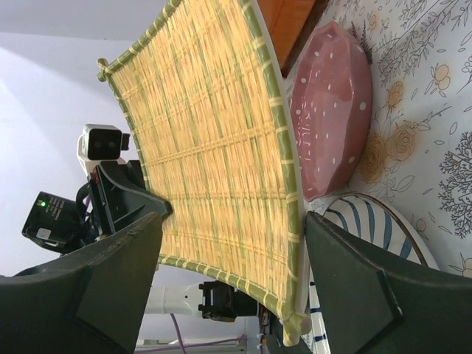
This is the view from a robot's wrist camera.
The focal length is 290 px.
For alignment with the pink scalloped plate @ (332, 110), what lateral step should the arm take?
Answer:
4.1 inches right
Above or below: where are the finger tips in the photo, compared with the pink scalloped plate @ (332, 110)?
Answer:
below
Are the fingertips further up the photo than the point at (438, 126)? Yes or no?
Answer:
no
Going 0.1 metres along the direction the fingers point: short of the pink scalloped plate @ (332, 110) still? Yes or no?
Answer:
yes
